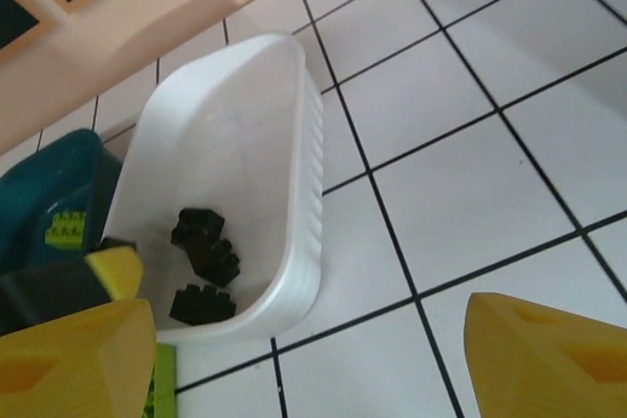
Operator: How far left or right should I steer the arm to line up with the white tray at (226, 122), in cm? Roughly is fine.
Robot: 7 cm left
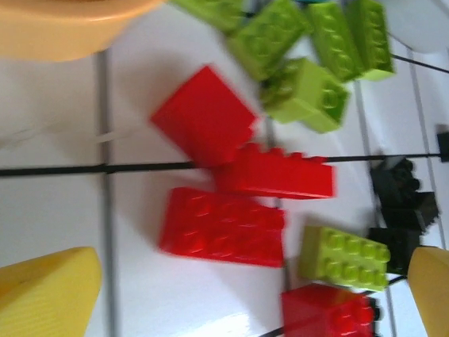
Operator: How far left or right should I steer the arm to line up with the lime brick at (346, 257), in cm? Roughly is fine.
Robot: 6 cm right
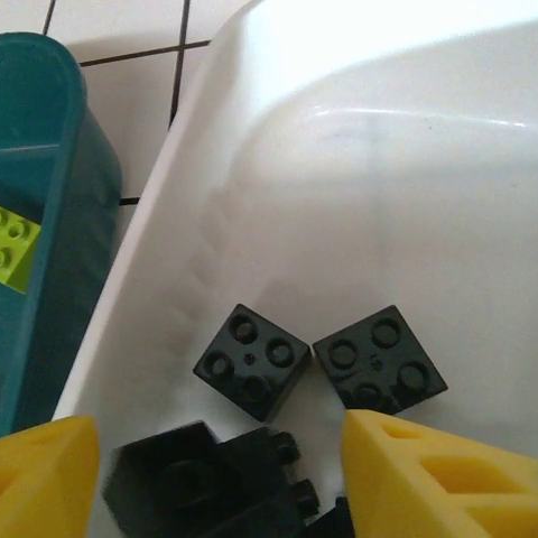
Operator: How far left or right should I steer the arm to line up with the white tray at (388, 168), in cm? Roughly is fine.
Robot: 8 cm right
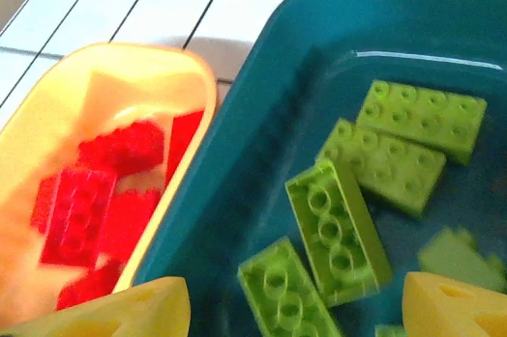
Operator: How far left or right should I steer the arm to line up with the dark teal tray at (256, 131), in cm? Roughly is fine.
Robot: 2 cm left
